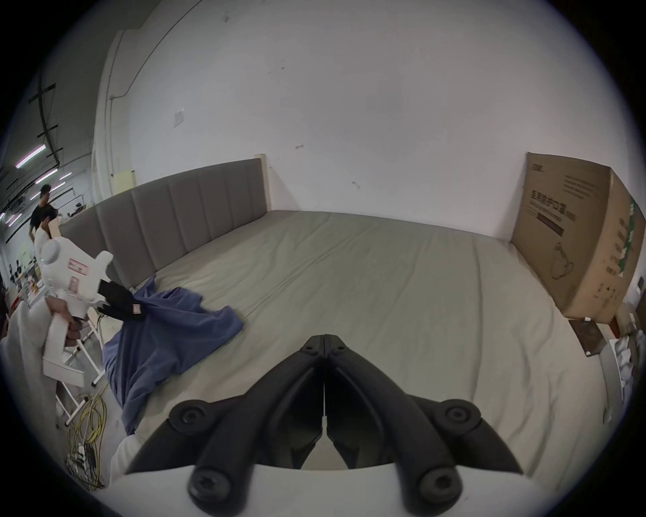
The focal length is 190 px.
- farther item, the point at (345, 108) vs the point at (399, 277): point at (345, 108)
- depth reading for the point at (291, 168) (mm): 1051
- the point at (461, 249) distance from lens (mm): 622
